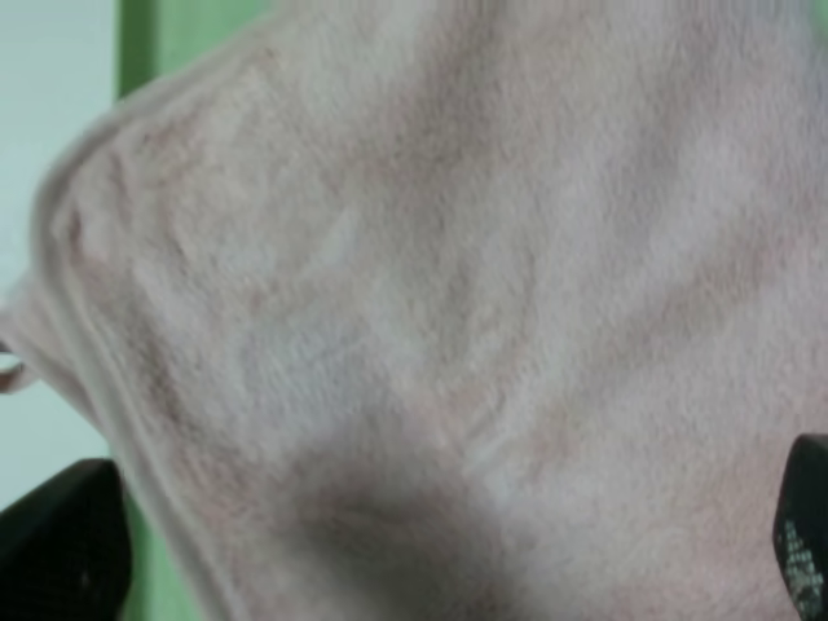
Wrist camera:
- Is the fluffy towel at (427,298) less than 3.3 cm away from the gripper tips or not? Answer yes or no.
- No.
